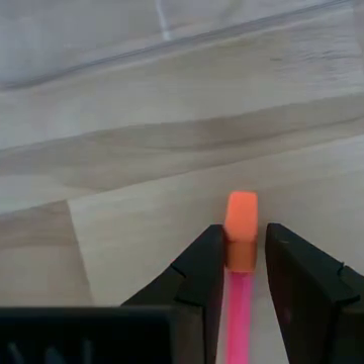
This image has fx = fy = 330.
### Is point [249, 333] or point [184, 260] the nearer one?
point [184, 260]

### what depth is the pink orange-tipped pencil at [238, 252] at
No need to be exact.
0.10 meters

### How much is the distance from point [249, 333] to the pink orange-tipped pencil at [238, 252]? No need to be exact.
0.03 meters

